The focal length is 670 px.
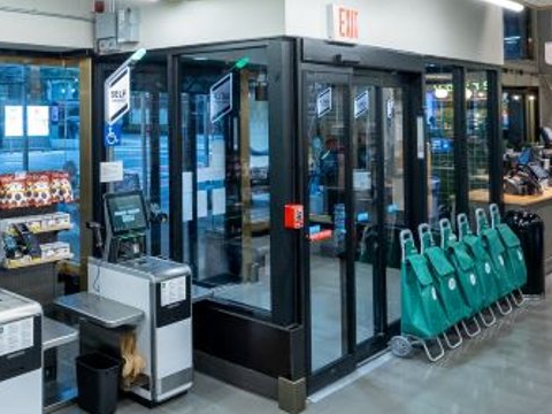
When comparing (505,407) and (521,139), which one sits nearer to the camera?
(505,407)

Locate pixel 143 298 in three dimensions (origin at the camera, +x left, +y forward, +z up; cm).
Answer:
(98, 477, -66)

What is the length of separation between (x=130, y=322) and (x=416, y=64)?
3.77 meters

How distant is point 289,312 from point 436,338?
1966 millimetres

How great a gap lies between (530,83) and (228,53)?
1103 centimetres

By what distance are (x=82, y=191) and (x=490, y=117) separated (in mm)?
4927

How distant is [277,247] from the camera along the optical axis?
16.8 feet

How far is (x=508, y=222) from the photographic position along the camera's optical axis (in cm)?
874

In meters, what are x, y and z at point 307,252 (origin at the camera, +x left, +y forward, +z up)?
(-0.17, 5.28, -0.33)

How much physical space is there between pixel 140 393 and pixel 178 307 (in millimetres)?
685

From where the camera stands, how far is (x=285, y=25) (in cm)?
505

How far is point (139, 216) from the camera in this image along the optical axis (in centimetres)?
516

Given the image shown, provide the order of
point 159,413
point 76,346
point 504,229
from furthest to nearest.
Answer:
1. point 504,229
2. point 76,346
3. point 159,413

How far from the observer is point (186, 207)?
600 centimetres

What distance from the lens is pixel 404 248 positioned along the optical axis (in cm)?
633

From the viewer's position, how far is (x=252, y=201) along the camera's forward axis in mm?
6406

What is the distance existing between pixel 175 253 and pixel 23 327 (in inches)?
92.4

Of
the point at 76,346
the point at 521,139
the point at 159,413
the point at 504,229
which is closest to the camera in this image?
the point at 159,413

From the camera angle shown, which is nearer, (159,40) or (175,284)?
(175,284)

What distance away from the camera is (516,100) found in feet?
47.9

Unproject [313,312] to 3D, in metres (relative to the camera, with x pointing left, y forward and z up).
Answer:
(-0.26, 6.64, -0.98)

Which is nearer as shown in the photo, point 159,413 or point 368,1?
point 159,413

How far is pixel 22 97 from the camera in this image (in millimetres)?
6513
